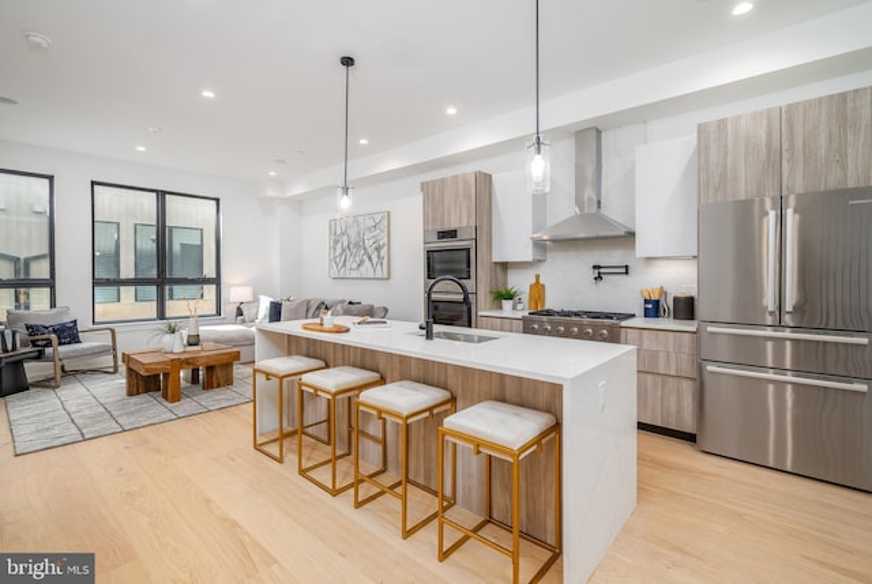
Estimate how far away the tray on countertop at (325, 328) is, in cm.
286.9
